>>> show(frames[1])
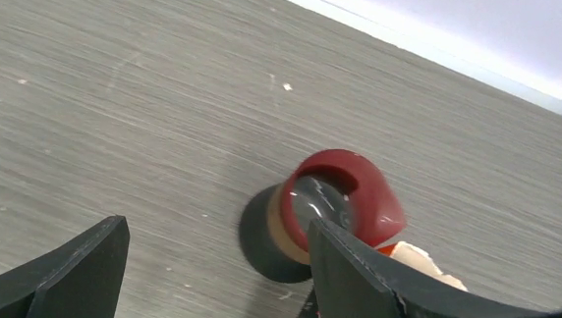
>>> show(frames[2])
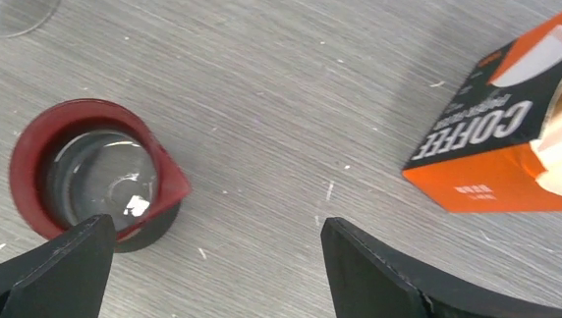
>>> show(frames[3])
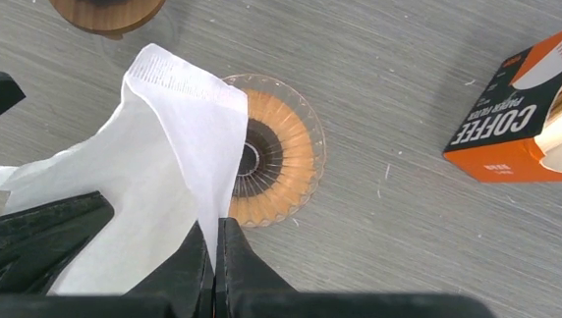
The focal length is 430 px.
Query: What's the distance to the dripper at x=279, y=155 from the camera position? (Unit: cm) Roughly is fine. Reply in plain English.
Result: Along the camera's viewing axis, the dripper at x=279, y=155 is 32 centimetres out.
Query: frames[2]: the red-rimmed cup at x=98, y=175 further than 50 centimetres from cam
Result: nope
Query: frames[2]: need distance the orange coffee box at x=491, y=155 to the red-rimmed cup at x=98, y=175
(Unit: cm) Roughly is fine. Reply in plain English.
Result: Measured in 3D, the distance from the orange coffee box at x=491, y=155 to the red-rimmed cup at x=98, y=175 is 27 centimetres.
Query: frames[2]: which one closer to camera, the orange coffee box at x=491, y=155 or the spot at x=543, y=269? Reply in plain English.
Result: In the depth comparison of the orange coffee box at x=491, y=155 and the spot at x=543, y=269, the closer one is the orange coffee box at x=491, y=155.
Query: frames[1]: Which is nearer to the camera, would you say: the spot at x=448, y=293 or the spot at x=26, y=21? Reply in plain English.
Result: The spot at x=448, y=293 and the spot at x=26, y=21 differ in depth, and the closer of them is the spot at x=448, y=293.
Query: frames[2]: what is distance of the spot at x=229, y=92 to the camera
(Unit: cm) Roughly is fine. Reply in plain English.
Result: The distance between the lens and the spot at x=229, y=92 is 35 centimetres.
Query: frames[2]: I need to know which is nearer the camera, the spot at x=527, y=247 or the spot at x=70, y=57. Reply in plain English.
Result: Checking the spot at x=527, y=247 against the spot at x=70, y=57, the one with less depth is the spot at x=70, y=57.
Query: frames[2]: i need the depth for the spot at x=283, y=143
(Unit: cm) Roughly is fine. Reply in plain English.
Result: The spot at x=283, y=143 is at a depth of 35 centimetres.
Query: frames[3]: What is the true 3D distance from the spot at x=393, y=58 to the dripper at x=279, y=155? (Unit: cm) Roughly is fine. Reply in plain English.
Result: The straight-line distance between the spot at x=393, y=58 and the dripper at x=279, y=155 is 24 centimetres.
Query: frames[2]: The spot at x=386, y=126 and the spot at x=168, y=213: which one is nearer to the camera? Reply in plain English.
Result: Of the two, the spot at x=386, y=126 and the spot at x=168, y=213, the one nearest the camera is the spot at x=168, y=213.
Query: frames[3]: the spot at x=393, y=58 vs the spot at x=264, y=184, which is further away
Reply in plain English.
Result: Between the spot at x=393, y=58 and the spot at x=264, y=184, the greater distance from the camera belongs to the spot at x=393, y=58.
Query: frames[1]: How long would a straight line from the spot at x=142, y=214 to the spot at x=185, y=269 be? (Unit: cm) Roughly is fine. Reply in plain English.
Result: In the real scene, the spot at x=142, y=214 and the spot at x=185, y=269 are separated by 6 centimetres, point to point.
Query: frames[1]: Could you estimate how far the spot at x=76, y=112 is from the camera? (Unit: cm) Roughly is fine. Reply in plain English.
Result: The distance from the camera to the spot at x=76, y=112 comes out to 38 centimetres.
